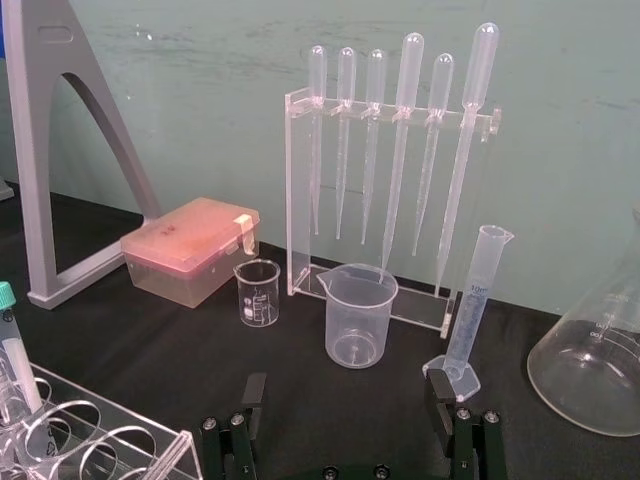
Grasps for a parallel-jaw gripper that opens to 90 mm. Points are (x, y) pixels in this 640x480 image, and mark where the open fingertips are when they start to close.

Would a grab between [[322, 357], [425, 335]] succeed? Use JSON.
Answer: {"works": false, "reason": "slips"}

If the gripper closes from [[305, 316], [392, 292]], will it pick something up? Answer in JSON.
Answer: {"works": false, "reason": "blocked"}

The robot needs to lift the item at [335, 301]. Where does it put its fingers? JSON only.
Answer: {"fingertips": [[302, 307], [406, 319]]}

